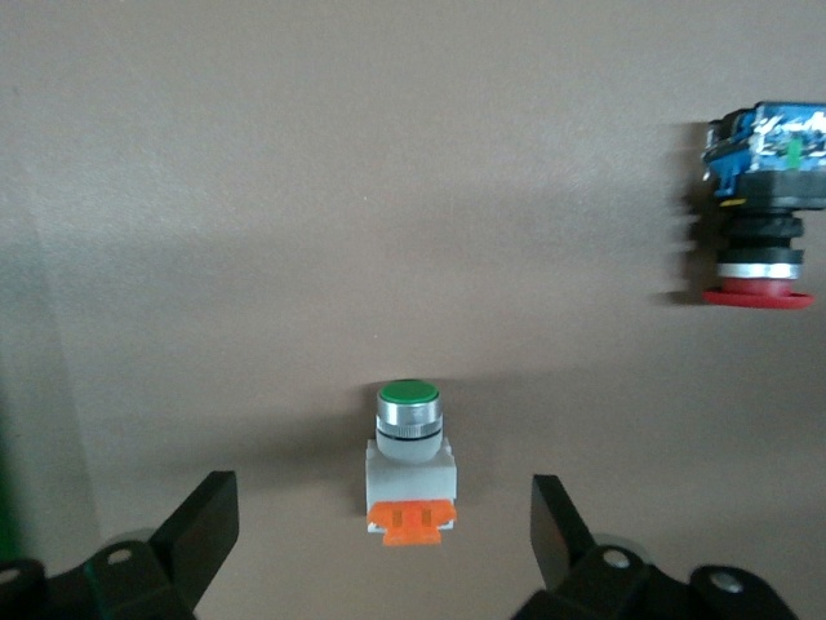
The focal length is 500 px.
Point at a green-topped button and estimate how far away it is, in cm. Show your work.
Location: (411, 390)
Edge pixels: (380, 392), (438, 392)
Span in the image = 438 - 380 = 58 px
Real span ≈ 2.4 cm
Depth = focal length · real span / span in the image = 500 · 2.4 / 58 = 20.7 cm
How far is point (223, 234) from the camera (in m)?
0.204
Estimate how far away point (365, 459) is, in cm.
22.6
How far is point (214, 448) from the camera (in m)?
0.220
